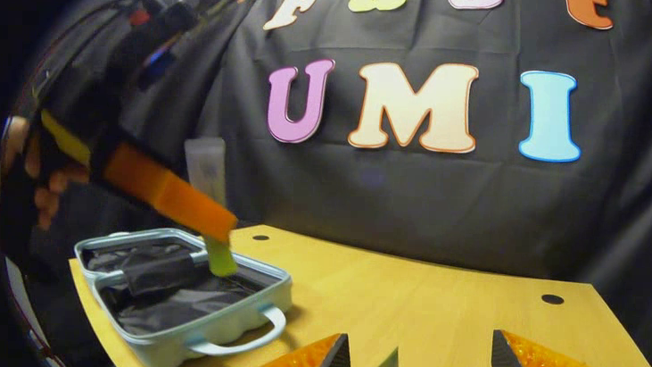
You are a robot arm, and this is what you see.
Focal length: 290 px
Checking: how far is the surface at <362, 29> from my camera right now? 0.844 m
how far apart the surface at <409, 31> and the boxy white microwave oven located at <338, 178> I can't see the boxy white microwave oven here.
